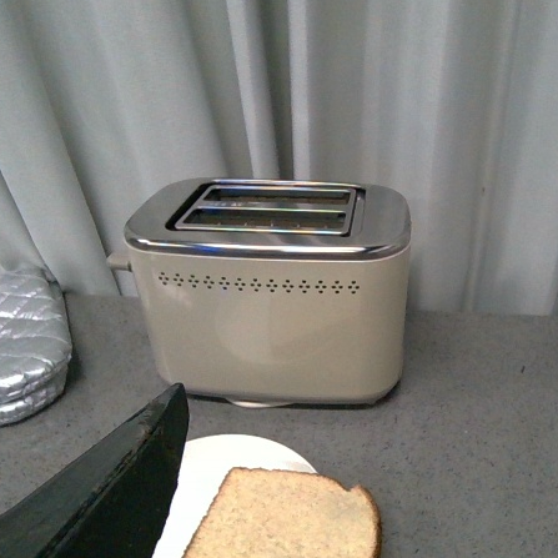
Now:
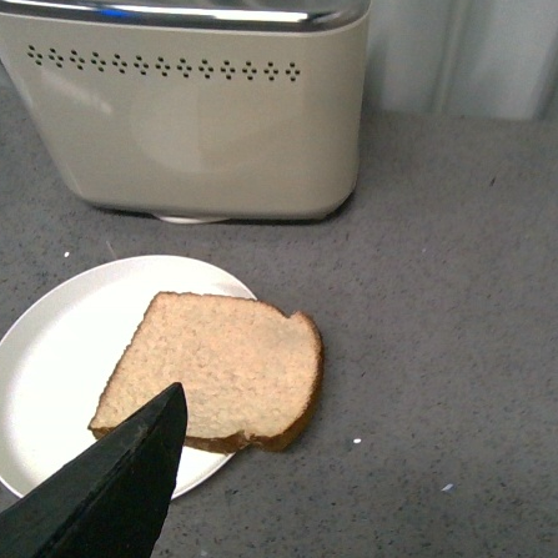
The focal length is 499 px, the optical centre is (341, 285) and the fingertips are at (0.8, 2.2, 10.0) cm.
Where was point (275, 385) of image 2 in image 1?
[338, 555]
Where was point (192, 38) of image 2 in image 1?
[279, 265]
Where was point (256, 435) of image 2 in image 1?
out of view
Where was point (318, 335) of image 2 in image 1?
[376, 507]
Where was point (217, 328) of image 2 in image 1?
[285, 501]
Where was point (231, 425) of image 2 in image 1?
out of view
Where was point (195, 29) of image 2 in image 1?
[281, 259]
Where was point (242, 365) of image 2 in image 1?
[308, 535]
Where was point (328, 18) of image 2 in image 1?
[380, 249]
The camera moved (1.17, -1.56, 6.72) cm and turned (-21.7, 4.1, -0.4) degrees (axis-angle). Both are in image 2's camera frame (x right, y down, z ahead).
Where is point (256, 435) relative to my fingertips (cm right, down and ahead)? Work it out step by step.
In image 1: out of view, so can't triangulate
Depth ≈ 27.6 cm
Right of the camera = (x − centre x) × depth / focal length = (256 − 341) × 27.6 / 499 = -4.7 cm
Down from the camera = (y − centre y) × depth / focal length = (435 − 285) × 27.6 / 499 = 8.3 cm
From the fingertips = (right, down, depth) − fingertips = (-4.7, 8.3, 27.6) − (0.8, 2.2, 10.0) = (-5.5, 6.1, 17.6) cm
Would closing now pinch that exact spot? no
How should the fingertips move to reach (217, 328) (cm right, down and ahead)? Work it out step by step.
In image 1: (285, 501)
Lens distortion: small
With the camera's turn undone = (285, 501) rotated by (21.7, -4.1, 0.4) degrees = (253, 300)
Shift in x = 253 − 217 = 36 px
Pixels from centre = 253 − 341 = -88 px
Depth = (focal length × move right − pixels from centre × move ahead) / shift = (499 × 1.17 − (-88) × 6.72) / 36 = (583.83 − (-591.36)) / 36 = 1175.19 / 36 = 32.6 cm
Right of the camera = (x − centre x) × depth / focal length = (217 − 341) × 32.6 / 499 = -8.1 cm
Down from the camera = (y − centre y) × depth / focal length = (328 − 285) × 32.6 / 499 = 2.8 cm
From the fingertips = (right, down, depth) − fingertips = (-8.1, 2.8, 32.6) − (0.8, 2.2, 10.0) = (-8.9, 0.6, 22.6) cm
Would closing now pinch that exact spot? no
